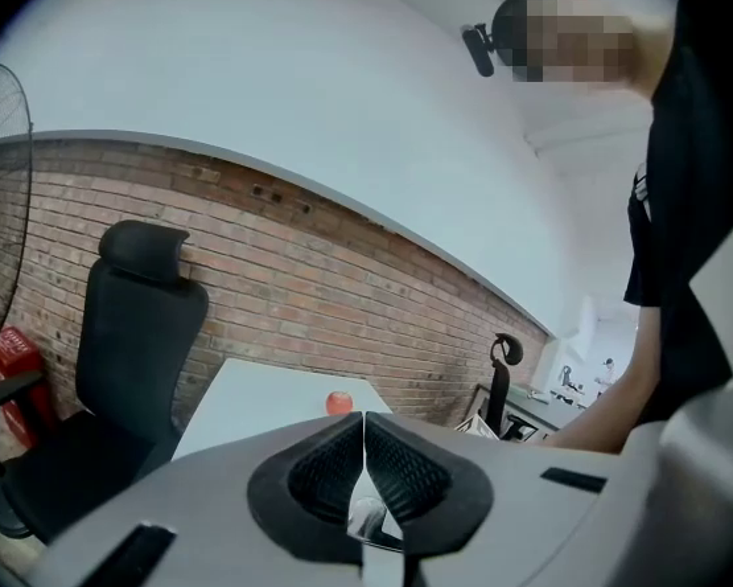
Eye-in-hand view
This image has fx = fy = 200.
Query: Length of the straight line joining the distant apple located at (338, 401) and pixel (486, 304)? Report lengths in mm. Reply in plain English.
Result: Around 1237 mm, point to point.
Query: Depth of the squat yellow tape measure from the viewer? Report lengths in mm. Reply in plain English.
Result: I'd need a view that shows the squat yellow tape measure, and this one doesn't.
